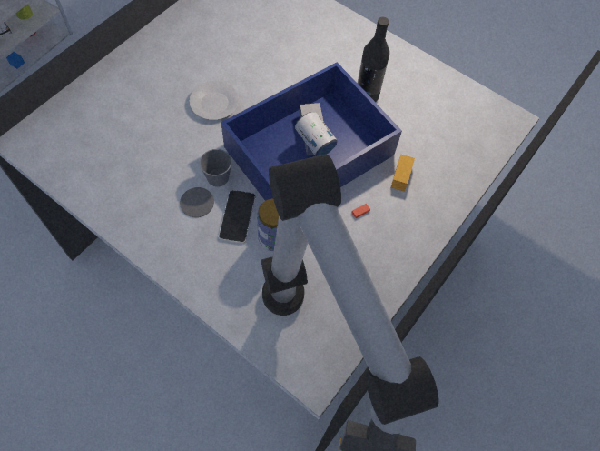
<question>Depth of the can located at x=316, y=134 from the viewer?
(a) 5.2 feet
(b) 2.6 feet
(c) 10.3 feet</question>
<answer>a</answer>
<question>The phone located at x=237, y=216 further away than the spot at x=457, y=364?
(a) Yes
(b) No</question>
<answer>b</answer>
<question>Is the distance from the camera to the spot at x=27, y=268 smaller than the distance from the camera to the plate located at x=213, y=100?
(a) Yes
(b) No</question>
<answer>b</answer>
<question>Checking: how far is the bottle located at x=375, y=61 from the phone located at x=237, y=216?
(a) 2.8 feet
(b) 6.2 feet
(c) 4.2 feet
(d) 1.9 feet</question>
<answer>d</answer>
